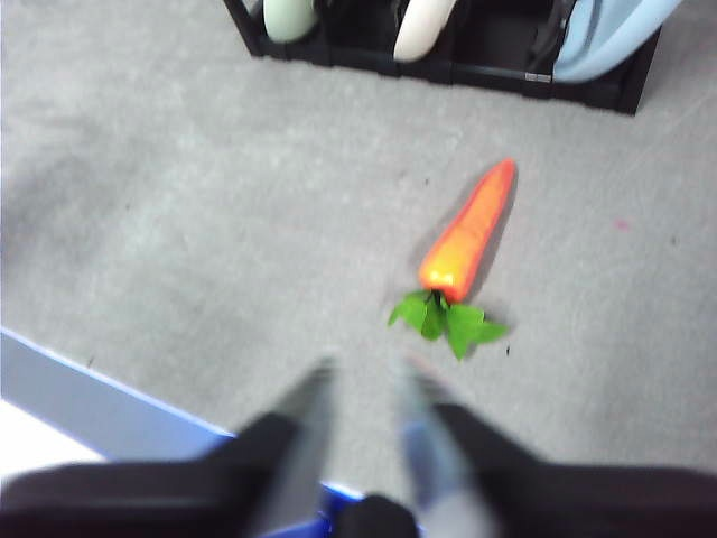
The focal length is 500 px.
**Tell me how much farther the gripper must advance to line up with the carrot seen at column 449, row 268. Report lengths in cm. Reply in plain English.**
22.4 centimeters or so.

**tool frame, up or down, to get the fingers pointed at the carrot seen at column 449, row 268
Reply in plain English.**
It's down.

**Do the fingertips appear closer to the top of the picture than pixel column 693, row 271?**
Nope.

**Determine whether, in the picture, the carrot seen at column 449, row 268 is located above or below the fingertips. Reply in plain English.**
In the picture, the carrot seen at column 449, row 268 is above the fingertips.

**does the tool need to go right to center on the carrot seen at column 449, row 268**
yep

